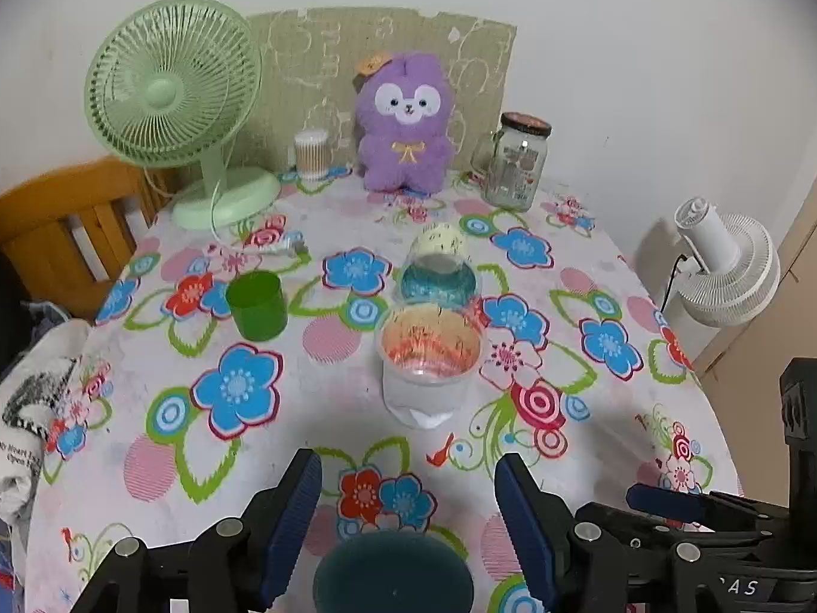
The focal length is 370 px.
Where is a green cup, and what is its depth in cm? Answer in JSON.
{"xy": [254, 296], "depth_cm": 32.1}
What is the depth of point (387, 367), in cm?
24.5
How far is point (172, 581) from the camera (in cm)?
5.8
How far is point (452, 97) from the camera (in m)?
0.444
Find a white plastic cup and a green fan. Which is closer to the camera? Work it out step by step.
White plastic cup: at (430, 347), depth ≈ 29.6 cm
Green fan: at (171, 88), depth ≈ 23.8 cm
Compare the depths: 23.8 < 29.6
Closer to the camera: green fan
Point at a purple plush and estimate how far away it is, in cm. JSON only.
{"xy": [404, 104], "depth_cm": 41.7}
